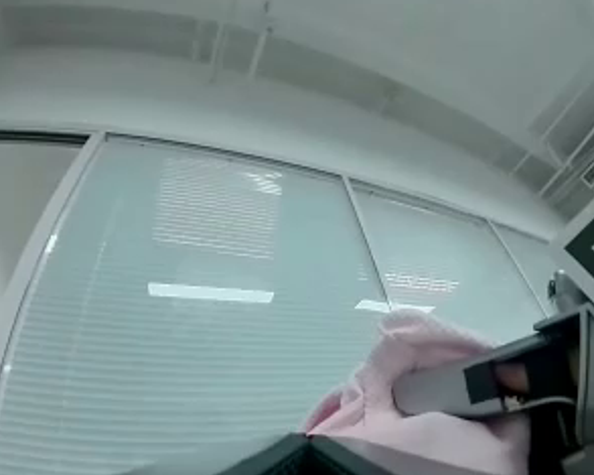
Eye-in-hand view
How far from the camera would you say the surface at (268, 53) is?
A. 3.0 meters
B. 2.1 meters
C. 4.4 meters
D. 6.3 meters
B
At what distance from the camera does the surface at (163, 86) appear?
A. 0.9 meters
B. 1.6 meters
B
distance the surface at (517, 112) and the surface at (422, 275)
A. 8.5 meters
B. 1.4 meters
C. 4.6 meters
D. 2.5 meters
D
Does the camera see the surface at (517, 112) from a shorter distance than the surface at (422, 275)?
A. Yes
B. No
B
